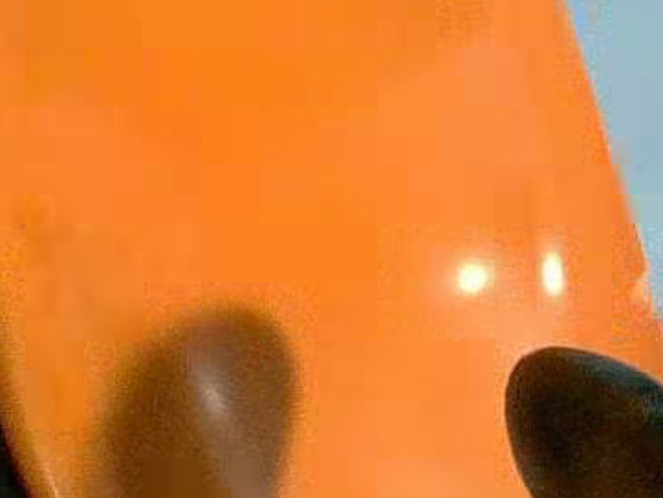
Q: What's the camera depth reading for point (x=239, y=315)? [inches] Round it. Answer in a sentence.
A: That's 4 inches.
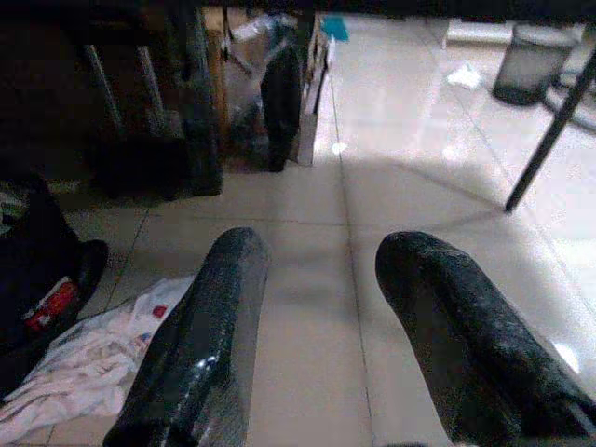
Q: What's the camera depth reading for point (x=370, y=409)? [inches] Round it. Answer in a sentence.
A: That's 26 inches.
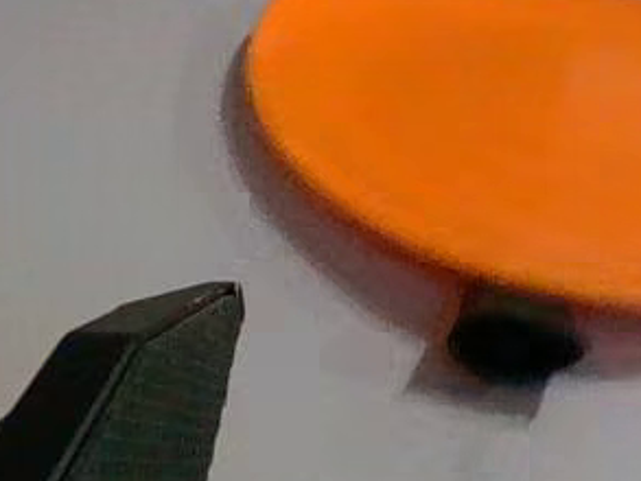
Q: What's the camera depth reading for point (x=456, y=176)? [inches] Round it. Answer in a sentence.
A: That's 10 inches.
